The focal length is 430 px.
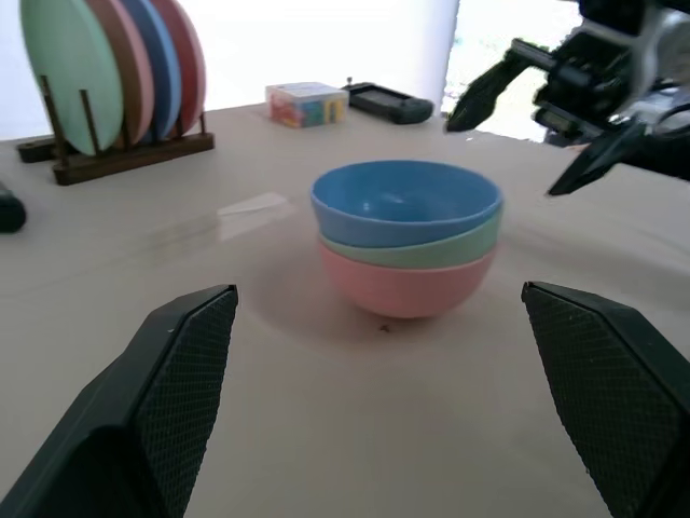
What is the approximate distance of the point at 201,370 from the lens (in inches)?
3.06

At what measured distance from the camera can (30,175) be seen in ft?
1.579

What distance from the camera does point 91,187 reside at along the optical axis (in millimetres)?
462

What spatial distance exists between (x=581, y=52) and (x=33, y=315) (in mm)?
421

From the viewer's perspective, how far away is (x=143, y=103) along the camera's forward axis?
49.4 cm

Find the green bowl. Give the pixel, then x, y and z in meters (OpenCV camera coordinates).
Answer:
(431, 249), at (0.050, -0.006, 0.246)

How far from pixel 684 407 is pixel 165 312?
0.269ft

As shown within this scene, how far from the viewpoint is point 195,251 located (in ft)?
1.203

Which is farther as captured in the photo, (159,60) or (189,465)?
(159,60)

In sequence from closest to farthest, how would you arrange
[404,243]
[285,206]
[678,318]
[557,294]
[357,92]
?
[557,294], [404,243], [678,318], [285,206], [357,92]

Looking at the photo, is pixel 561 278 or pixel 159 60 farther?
pixel 159 60

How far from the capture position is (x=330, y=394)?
244 mm

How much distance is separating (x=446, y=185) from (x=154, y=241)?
0.256 metres

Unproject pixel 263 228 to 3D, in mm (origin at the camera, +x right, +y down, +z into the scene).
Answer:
(-78, -31, 411)

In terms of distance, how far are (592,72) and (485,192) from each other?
11.7cm

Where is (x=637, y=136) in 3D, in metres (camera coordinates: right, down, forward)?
(0.209, -0.088, 0.299)

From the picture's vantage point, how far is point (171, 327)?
7.2cm

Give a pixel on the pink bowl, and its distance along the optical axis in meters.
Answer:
(404, 290), 0.262 meters

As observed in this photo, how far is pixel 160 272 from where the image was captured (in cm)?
33.8
